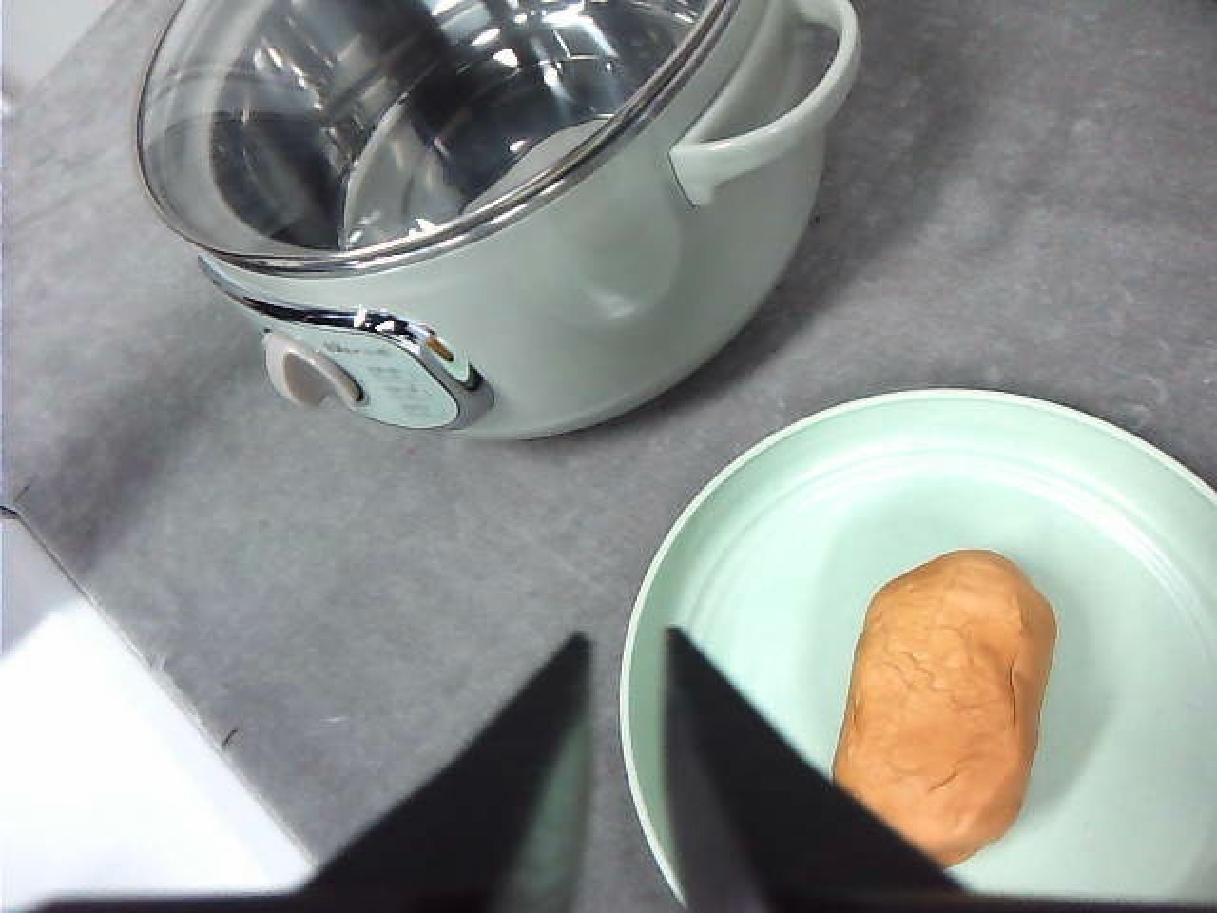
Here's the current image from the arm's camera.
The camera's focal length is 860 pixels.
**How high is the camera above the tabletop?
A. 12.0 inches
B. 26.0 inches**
A.

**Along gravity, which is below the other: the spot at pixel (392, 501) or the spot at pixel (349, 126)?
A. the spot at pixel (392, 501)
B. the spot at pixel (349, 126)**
A.

